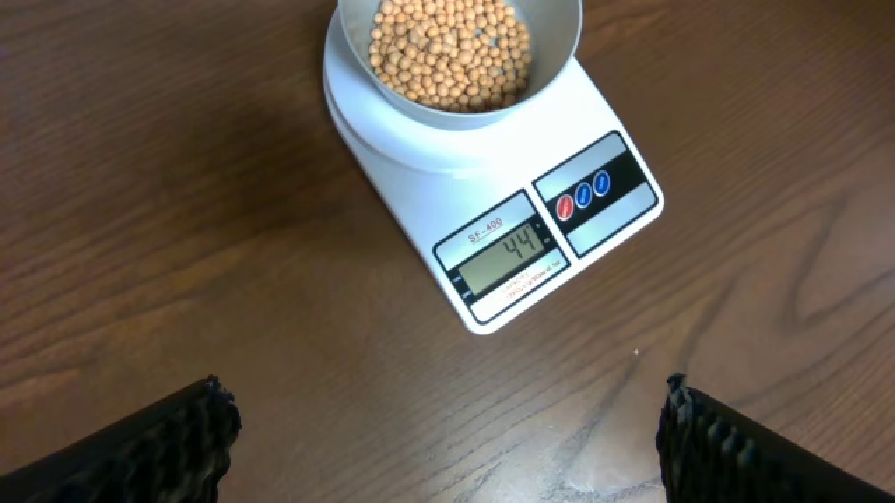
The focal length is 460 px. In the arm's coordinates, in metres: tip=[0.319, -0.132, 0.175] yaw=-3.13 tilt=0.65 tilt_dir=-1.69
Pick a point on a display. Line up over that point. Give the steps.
Display: pixel (495, 263)
Spot straight below the gripper: (419, 364)
Gap right in the image ~ 0.043 m
Gap up in the image ~ 0.060 m
Image right, in the arm's axes = (cos(yaw), sin(yaw)) = (cos(-3.13), sin(-3.13)) = (-1.000, -0.012)
Image up, in the arm's axes = (-sin(yaw), cos(yaw)) = (0.012, -1.000)
Move = gap right * image right + gap up * image up = 0.043 * (-1.000, -0.012) + 0.060 * (0.012, -1.000) = (-0.042, -0.061) m
New position = tip + move = (0.319, -0.132) + (-0.042, -0.061) = (0.277, -0.193) m
Length of the move = sqrt((-0.042)**2 + (-0.061)**2) = 0.074 m
Lined up before the move (within 0.02 m)? 0.074 >= 0.02, so no
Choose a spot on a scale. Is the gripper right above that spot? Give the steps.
Scale: pixel (518, 196)
Spot straight below the gripper: (419, 364)
Gap right in the image ~ 0.056 m
Gap up in the image ~ 0.099 m
Image right, in the arm's axes = (cos(yaw), sin(yaw)) = (cos(-3.13), sin(-3.13)) = (-1.000, -0.012)
Image up, in the arm's axes = (-sin(yaw), cos(yaw)) = (0.012, -1.000)
Move = gap right * image right + gap up * image up = 0.056 * (-1.000, -0.012) + 0.099 * (0.012, -1.000) = (-0.055, -0.100) m
New position = tip + move = (0.319, -0.132) + (-0.055, -0.100) = (0.264, -0.232) m
Length of the move = sqrt((-0.055)**2 + (-0.100)**2) = 0.114 m
Lined up (within 0.02 m)? 0.114 >= 0.02, so no
